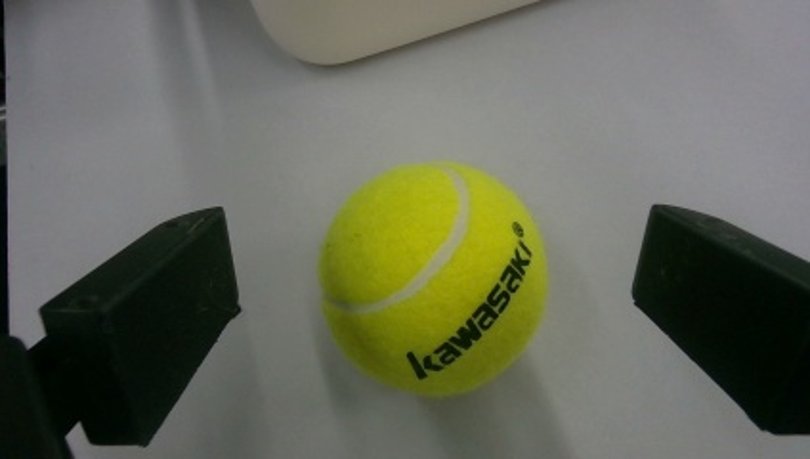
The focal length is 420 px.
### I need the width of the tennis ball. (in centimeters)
About 6.0 cm, judging by the image.

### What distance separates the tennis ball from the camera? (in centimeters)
The camera is 9.4 cm from the tennis ball.

